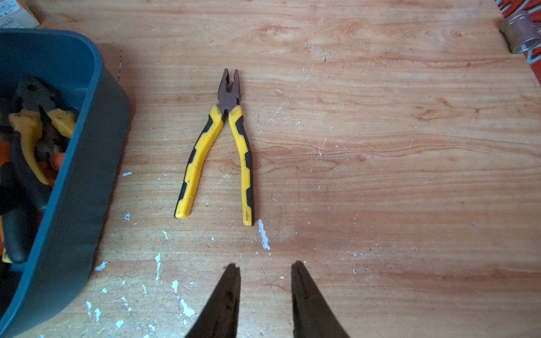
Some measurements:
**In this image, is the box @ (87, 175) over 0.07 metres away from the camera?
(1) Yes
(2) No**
(1)

